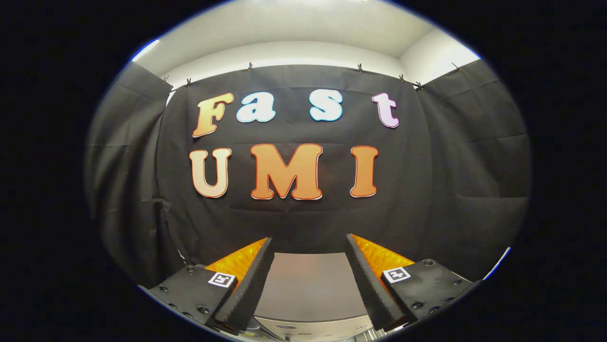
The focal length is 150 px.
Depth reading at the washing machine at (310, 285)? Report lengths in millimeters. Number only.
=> 277
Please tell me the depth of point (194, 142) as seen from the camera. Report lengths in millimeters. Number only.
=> 774
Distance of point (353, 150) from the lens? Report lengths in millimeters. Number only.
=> 816
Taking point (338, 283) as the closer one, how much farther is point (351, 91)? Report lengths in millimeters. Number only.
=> 555
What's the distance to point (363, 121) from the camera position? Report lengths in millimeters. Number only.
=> 821
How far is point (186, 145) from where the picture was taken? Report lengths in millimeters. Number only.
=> 770
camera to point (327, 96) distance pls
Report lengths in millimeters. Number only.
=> 827
